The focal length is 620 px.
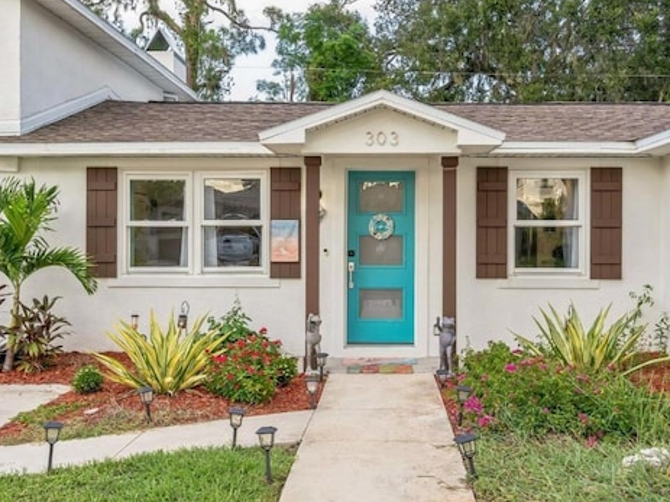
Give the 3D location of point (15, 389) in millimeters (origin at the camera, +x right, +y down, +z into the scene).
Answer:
(-3212, 1400, 6401)

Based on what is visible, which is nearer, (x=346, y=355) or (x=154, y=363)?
(x=154, y=363)

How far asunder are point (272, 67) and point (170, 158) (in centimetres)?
1590

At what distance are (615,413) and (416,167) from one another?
3961 mm

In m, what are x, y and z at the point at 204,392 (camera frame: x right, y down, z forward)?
(-1.20, 1.32, 5.82)

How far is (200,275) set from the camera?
7698 mm

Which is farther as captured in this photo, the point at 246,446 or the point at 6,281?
the point at 6,281

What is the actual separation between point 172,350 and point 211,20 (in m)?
17.5

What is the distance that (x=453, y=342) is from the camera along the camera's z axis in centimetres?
653

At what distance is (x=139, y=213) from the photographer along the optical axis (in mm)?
7768

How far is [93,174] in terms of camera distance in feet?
25.0

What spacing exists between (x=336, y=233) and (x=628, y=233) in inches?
139

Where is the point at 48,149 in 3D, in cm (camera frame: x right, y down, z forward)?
(-327, -116, 729)

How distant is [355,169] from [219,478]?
4.51 m

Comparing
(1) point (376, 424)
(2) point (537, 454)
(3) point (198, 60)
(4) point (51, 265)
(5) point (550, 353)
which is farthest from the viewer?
(3) point (198, 60)

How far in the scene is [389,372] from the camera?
6723 millimetres

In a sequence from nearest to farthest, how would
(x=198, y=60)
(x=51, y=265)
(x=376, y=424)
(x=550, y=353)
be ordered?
(x=376, y=424) < (x=550, y=353) < (x=51, y=265) < (x=198, y=60)

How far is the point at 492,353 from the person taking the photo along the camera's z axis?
585cm

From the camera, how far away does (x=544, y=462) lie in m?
3.82

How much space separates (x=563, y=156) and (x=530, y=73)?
13.9 metres

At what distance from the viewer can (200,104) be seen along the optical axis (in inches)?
384

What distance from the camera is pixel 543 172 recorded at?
7.41m

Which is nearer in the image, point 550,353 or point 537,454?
point 537,454
